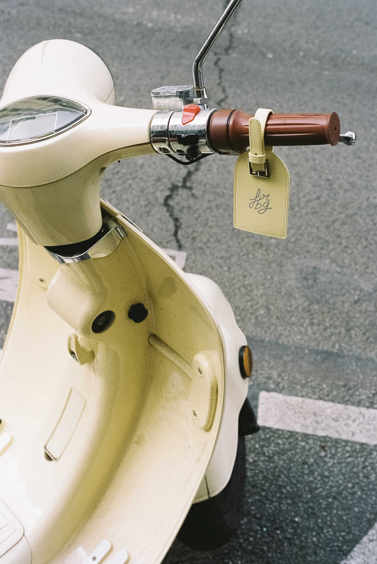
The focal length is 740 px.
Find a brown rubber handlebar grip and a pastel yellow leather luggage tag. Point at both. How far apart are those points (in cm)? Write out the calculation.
Brown rubber handlebar grip: at (275, 130), depth: about 68.8 cm
Pastel yellow leather luggage tag: at (261, 185), depth: about 74.4 cm
Difference across the image: about 4.5 cm
Depth difference = 74.4 - 68.8 = 5.6 cm
Total distance = sqrt(difference across the image^2 + depth difference^2) = sqrt(4.5^2 + 5.6^2) = 7.2 cm
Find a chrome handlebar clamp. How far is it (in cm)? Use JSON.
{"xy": [181, 133], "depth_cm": 72.5}
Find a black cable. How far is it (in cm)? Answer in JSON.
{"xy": [188, 162], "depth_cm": 75.6}
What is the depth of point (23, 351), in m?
1.11
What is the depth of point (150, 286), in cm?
92.2
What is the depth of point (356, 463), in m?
1.30
